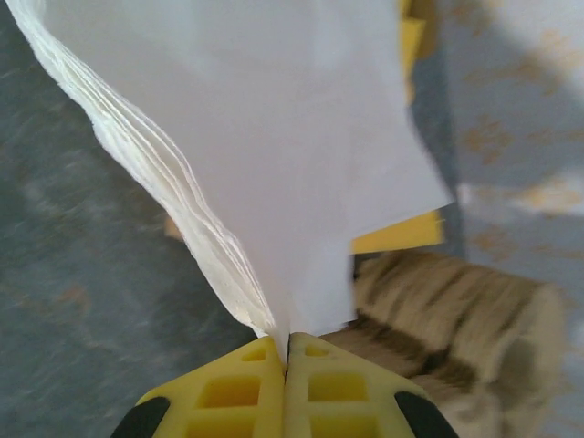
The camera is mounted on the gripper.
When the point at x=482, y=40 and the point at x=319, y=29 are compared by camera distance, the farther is the point at x=482, y=40.
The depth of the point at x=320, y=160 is 23 cm.
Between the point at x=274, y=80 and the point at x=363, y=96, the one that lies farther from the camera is the point at x=363, y=96.
